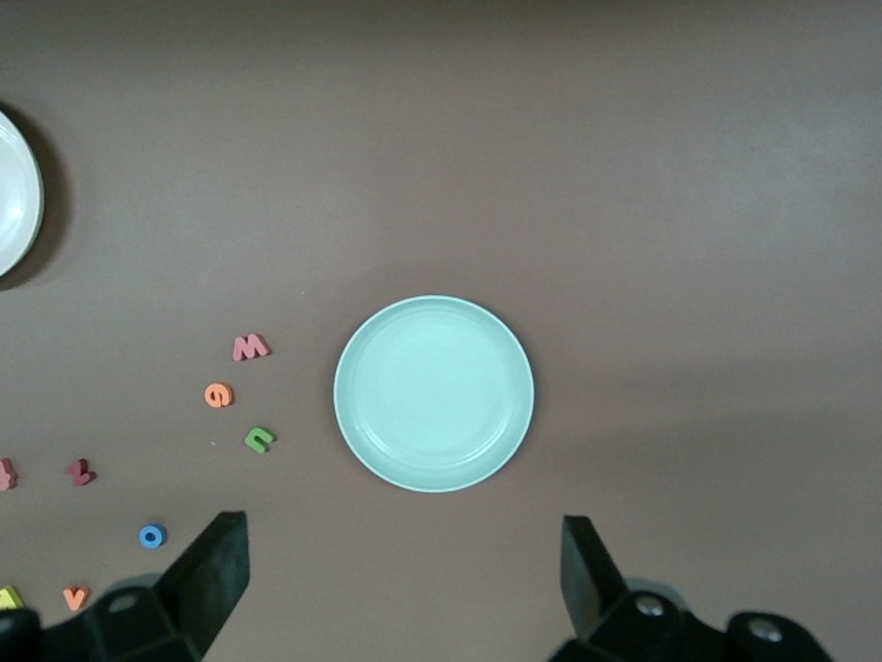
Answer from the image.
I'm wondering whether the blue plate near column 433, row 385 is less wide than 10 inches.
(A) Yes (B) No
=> A
